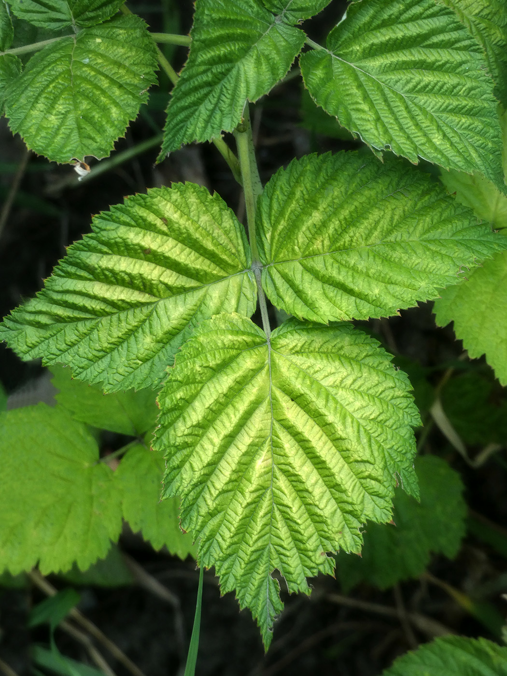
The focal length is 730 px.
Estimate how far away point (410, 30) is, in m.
0.195
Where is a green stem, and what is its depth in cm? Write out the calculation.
Location: (250, 205)
Edge pixels: (246, 106), (268, 339)
Apparent span = √((268 − 246)² + (339 − 106)²) = 234 px
True span ≈ 6.8 cm
Distance = focal length × true span / apparent span = 730 × 6.8 / 234 = 21.2 cm
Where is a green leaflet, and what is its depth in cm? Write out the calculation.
Location: (283, 450)
Edge pixels: (264, 642), (305, 326)
Apparent span = √((305 − 264)² + (642 − 326)²) = 319 px
True span ≈ 8.7 cm
Distance = focal length × true span / apparent span = 730 × 8.7 / 319 = 19.9 cm
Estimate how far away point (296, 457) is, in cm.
20.2
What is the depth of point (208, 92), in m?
0.186
